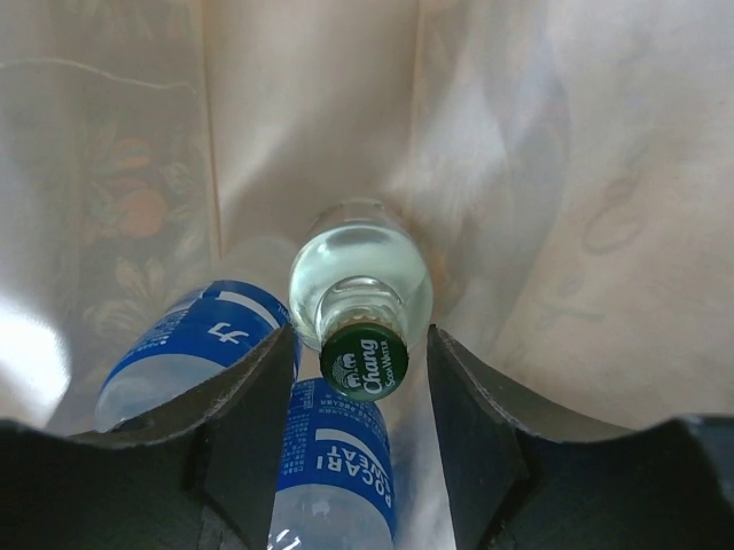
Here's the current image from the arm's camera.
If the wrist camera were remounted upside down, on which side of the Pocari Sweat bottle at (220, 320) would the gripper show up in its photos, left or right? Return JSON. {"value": "left"}
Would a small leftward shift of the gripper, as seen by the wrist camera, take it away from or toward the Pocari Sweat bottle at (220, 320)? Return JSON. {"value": "toward"}
